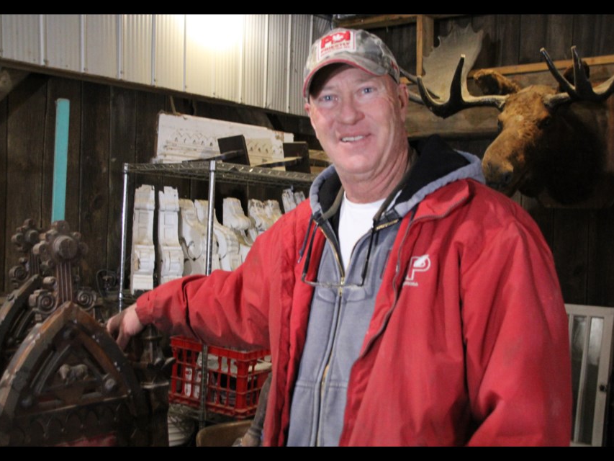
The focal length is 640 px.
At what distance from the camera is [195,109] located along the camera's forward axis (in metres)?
3.89

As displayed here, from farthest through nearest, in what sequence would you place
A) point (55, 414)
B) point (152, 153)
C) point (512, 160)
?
1. point (152, 153)
2. point (512, 160)
3. point (55, 414)

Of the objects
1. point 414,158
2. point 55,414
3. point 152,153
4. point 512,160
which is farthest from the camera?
point 152,153

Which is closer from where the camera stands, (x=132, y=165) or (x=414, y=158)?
(x=414, y=158)

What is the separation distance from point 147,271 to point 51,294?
6.36ft

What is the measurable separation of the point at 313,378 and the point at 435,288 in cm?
39

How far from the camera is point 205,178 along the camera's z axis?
3.93 meters

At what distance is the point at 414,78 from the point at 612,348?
5.96ft

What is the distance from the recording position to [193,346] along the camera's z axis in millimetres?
3350

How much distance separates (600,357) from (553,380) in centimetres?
238

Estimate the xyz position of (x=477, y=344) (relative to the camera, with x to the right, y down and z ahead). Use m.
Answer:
(0.36, 0.24, 1.35)

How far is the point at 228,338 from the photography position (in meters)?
1.97

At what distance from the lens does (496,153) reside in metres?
3.03

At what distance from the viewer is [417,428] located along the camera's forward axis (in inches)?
52.7

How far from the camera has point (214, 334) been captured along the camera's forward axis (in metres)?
1.97

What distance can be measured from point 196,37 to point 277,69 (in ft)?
2.49

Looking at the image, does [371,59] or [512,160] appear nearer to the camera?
[371,59]

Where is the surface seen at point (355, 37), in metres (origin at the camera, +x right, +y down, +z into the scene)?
(0.12, -0.49, 1.63)

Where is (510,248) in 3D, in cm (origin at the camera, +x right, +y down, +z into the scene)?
(43, 4, 137)

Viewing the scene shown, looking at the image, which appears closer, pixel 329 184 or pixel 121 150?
pixel 329 184

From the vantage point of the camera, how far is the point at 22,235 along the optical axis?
6.44ft

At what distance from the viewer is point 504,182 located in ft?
9.87

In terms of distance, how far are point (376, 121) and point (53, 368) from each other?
98cm
